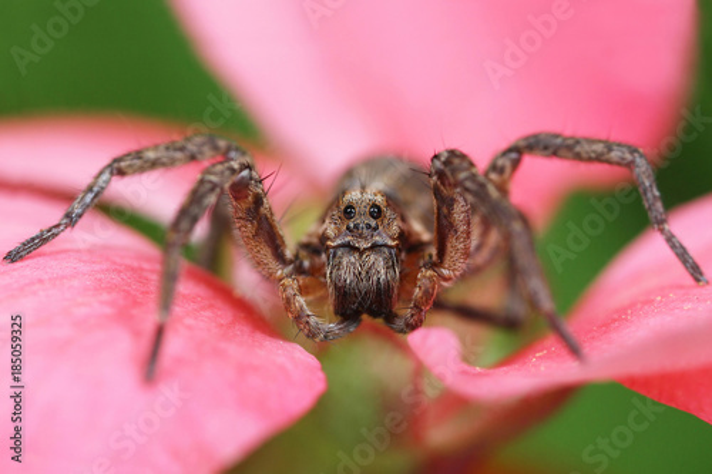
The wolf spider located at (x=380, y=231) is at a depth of 6 centimetres.
